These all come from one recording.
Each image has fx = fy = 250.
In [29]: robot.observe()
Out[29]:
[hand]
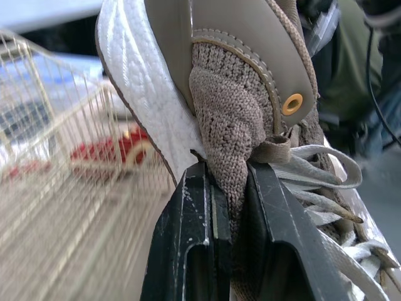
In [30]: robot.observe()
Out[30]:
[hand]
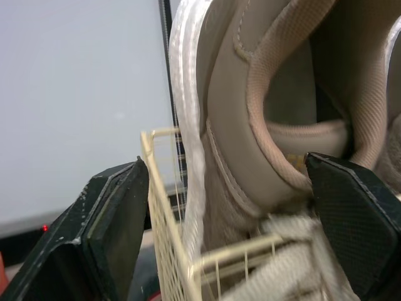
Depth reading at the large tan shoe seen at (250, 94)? 0.085 m
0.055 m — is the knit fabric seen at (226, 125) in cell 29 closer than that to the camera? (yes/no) no
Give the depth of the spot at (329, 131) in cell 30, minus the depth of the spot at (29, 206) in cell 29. -0.208 m
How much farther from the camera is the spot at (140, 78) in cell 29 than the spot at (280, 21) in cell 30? 0.031 m
